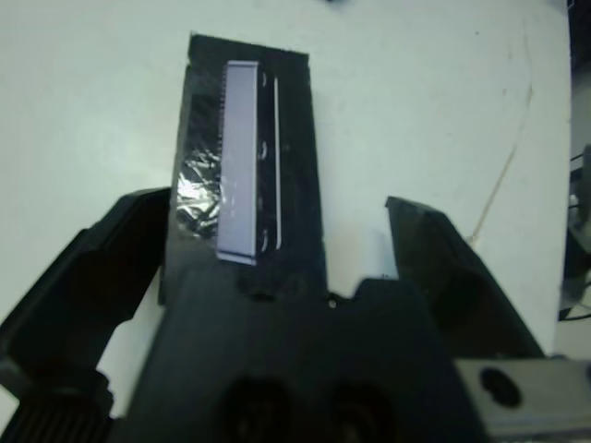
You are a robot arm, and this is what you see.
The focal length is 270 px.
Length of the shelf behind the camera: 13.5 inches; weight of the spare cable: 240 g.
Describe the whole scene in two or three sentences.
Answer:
A dark gripper reaches in from the bottom of the view over a white surface. Between its fingers is a flat, black rectangular object with a pale strip along it and a shiny patch on one side. A thin brownish line runs across the white surface on the right.
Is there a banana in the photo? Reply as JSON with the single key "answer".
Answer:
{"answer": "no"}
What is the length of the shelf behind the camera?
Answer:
The shelf behind the camera is 13.5 inches long.
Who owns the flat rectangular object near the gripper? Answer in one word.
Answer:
Unknown
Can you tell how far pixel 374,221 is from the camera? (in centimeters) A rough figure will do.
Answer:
14
